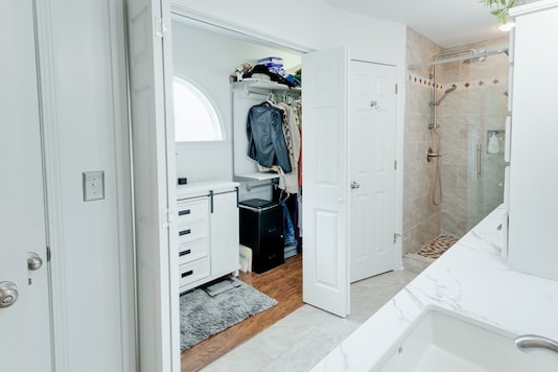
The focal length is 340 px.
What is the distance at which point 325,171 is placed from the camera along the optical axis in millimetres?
2498

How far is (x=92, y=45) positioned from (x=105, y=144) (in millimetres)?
394

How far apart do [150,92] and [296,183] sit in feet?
8.24

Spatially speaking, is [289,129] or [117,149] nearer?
[117,149]

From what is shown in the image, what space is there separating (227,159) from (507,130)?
2.66m

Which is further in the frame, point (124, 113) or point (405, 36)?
point (405, 36)

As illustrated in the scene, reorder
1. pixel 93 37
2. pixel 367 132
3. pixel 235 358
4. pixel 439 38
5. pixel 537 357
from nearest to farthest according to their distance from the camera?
pixel 537 357 → pixel 93 37 → pixel 235 358 → pixel 367 132 → pixel 439 38

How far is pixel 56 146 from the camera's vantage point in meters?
1.31

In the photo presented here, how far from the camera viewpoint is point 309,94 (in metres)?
2.56

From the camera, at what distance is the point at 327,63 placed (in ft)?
7.94

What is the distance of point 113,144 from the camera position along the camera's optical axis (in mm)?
1467

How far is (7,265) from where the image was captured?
0.94 meters

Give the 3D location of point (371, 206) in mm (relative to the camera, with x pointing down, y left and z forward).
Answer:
(193, -871, 3156)

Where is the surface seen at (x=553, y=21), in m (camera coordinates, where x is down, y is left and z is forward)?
(-0.55, -0.93, 1.13)

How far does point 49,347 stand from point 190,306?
139 cm

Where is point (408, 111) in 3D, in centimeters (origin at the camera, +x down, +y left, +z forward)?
(-75, -130, 337)

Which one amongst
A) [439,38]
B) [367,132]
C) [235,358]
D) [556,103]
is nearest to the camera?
[556,103]

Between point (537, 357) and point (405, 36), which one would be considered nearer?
point (537, 357)

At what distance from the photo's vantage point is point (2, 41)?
925 millimetres

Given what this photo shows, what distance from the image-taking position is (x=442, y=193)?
4.11 metres

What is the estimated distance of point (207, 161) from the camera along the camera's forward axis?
11.1 feet

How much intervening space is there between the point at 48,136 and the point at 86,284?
0.61m

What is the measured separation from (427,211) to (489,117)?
1.21 metres
